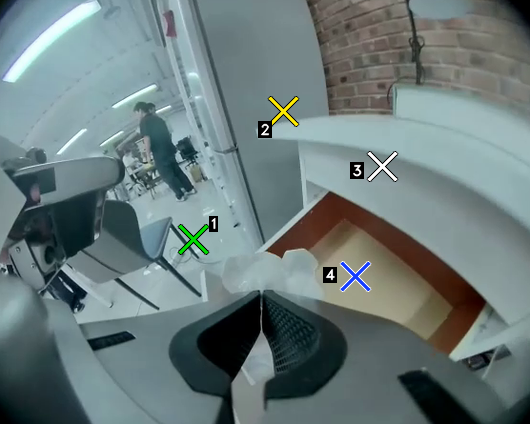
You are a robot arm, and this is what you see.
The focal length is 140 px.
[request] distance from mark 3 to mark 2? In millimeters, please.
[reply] Best guess: 541 mm.
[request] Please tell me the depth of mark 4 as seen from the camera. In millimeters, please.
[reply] About 220 mm.
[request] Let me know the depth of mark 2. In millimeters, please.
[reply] The depth is 511 mm.
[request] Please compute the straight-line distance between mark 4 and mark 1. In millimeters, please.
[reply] ~1419 mm
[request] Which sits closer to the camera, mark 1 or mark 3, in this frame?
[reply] Mark 3 is in front.
